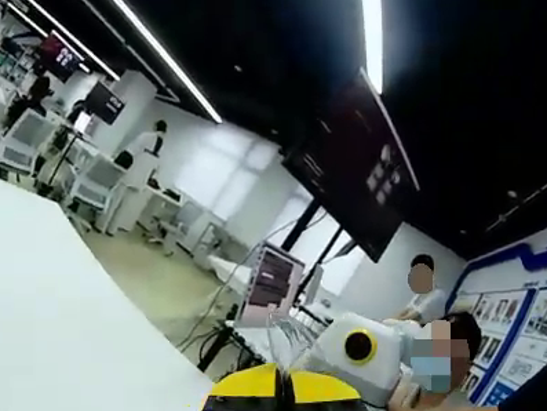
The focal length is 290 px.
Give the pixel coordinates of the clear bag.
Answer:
[288,344]

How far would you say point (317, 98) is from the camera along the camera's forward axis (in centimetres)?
344.1

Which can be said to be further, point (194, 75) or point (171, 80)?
point (171, 80)

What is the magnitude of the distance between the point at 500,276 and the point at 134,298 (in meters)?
3.689

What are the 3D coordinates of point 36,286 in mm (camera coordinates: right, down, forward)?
(-498, 153, 441)

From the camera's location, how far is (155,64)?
4.944 metres

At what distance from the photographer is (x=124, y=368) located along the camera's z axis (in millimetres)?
429

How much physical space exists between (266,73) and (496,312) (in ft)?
12.391

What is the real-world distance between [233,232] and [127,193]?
2.144m

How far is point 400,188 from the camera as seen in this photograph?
0.959 metres

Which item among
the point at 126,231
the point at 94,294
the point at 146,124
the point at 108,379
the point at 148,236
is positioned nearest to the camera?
the point at 108,379

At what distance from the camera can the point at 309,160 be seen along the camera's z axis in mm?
672

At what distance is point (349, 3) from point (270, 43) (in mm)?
1220

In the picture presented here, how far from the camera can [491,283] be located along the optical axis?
2.529 meters

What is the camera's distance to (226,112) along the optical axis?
544.8 cm

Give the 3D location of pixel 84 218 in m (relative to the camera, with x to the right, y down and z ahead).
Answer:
(-2.334, 0.112, 3.062)

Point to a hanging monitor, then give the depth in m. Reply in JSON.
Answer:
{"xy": [356, 162], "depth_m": 0.774}

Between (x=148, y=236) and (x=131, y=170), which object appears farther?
(x=148, y=236)

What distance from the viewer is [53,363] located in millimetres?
306
